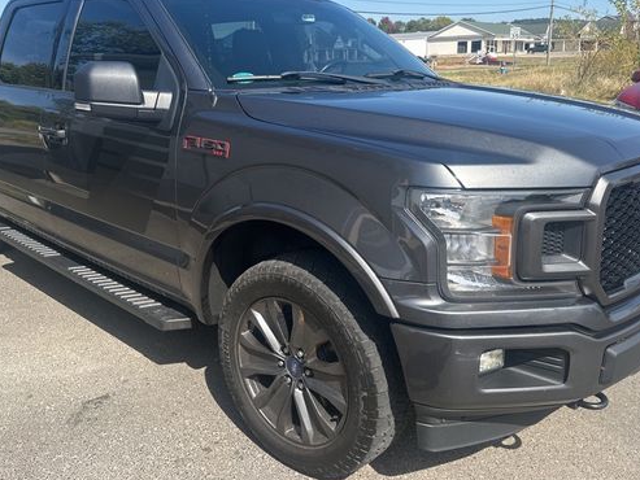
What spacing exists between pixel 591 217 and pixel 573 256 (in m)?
0.14

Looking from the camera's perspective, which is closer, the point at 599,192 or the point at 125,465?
the point at 599,192

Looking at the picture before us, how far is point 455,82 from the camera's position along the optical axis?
12.5 feet

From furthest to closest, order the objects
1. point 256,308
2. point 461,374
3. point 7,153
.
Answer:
point 7,153 > point 256,308 > point 461,374

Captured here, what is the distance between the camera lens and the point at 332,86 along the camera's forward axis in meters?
3.08

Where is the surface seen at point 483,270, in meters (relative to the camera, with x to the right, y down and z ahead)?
(0.52, 0.10, 2.10)

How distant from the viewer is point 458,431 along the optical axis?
2292 mm

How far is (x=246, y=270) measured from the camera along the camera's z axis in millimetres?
2911

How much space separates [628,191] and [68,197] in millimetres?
2889

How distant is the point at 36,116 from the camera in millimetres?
3861

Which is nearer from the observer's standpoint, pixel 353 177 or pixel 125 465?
pixel 353 177

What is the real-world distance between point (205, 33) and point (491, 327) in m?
1.97

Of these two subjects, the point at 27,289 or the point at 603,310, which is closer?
the point at 603,310

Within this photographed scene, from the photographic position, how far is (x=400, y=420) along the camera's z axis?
2.41m

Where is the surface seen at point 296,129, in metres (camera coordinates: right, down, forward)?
(-0.09, -0.42, 2.48)

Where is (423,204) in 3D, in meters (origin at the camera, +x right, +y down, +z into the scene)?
(0.33, -0.11, 2.08)

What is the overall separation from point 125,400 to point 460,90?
88.8 inches

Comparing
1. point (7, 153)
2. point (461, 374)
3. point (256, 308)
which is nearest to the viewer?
point (461, 374)

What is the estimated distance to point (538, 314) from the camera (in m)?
2.10

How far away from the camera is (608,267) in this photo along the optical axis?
2.26 m

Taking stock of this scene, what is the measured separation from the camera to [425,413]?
226 cm

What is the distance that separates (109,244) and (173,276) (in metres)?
0.59

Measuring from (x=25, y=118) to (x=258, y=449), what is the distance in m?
2.53
